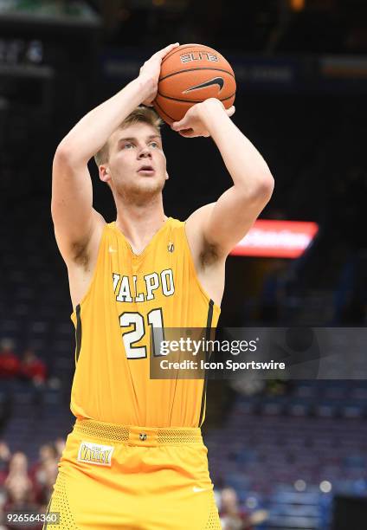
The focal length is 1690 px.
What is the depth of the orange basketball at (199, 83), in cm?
620.6
